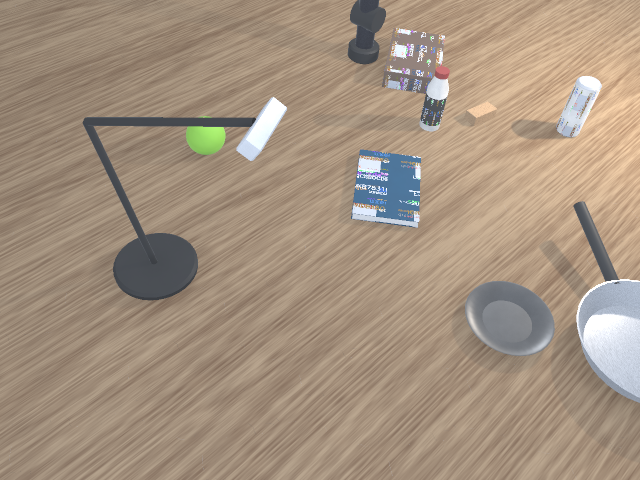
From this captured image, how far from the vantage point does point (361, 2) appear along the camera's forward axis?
1.425 meters

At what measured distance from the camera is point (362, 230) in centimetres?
115.5

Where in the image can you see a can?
[578,106]

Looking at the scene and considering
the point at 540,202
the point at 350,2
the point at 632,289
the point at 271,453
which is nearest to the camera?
the point at 271,453

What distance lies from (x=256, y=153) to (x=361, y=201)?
0.490 m

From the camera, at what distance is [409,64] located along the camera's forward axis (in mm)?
1455

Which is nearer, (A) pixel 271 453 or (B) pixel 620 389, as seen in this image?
(A) pixel 271 453

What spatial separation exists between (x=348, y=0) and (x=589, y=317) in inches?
44.96

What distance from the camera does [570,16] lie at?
1751 mm

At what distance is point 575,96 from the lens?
1.308m

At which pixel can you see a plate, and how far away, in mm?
(509, 318), 1036 mm

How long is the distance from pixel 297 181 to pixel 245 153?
510 mm

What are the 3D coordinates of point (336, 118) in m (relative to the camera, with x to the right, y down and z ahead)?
(0.038, -0.277, 1.375)

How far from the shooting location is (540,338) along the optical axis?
1003 mm

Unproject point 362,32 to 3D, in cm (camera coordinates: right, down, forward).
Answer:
(10.4, -50.8, 147.6)

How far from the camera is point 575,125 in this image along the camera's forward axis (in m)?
1.350

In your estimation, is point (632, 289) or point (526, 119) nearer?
point (632, 289)

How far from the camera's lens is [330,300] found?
3.423ft

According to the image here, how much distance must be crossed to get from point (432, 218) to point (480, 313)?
232mm
